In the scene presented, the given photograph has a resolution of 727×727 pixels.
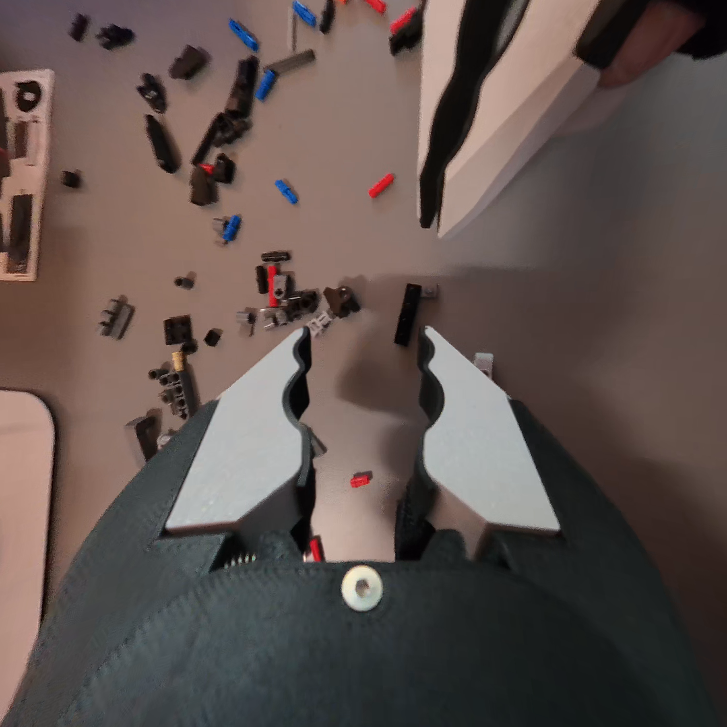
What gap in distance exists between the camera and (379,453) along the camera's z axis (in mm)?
179

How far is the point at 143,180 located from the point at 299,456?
23.7 cm

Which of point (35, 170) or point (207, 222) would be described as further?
point (35, 170)

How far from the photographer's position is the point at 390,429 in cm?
17.9

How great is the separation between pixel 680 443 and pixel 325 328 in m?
0.183

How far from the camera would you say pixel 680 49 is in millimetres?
90

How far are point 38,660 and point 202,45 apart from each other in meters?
0.298

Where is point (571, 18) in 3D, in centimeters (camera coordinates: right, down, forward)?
(4.9, -8.1, 7.6)

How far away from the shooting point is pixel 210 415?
0.087 metres

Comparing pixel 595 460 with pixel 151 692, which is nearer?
pixel 151 692

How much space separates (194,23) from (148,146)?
82 millimetres

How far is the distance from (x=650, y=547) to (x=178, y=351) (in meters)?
0.272

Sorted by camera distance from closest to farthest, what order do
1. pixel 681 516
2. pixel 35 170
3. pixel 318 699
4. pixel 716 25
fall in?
pixel 318 699 < pixel 716 25 < pixel 681 516 < pixel 35 170

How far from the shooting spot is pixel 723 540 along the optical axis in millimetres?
147

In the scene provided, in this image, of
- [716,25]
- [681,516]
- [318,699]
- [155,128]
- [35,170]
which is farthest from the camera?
[35,170]

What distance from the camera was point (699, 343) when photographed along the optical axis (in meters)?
0.151

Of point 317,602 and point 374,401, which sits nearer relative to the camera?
point 317,602

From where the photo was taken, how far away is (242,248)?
19.9cm

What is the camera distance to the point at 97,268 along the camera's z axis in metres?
0.219

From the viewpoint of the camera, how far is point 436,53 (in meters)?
0.107

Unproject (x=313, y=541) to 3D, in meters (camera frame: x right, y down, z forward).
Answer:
(-0.028, 0.100, 0.182)

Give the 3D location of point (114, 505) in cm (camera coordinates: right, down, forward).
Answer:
(-5.0, 2.8, 6.5)

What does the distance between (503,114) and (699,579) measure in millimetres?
212
